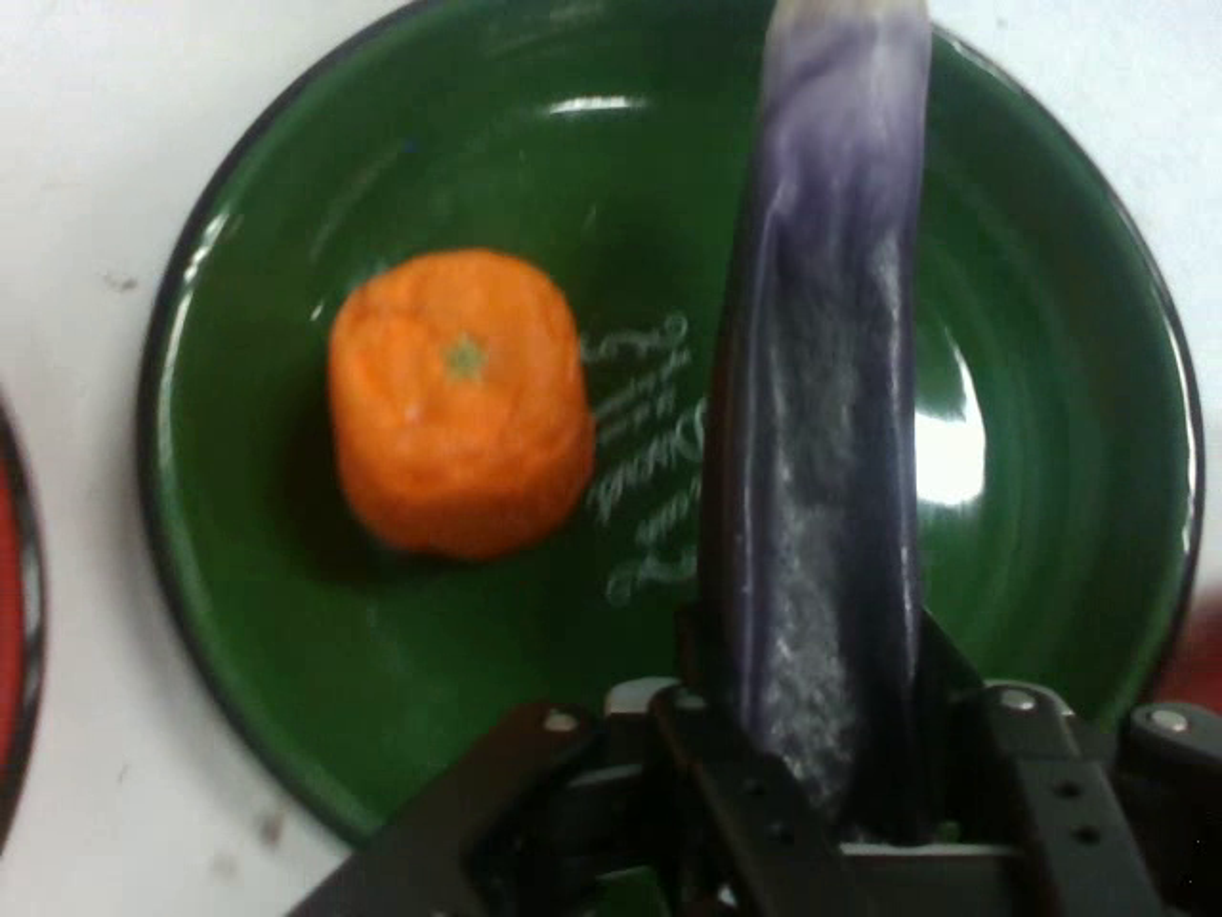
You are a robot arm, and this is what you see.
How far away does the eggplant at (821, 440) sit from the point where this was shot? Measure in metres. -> 0.163m
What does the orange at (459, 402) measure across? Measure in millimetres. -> 50mm
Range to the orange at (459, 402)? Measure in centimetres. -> 21.8cm
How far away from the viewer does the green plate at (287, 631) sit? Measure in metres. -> 0.241m
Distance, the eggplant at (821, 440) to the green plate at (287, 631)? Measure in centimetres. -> 13.0cm
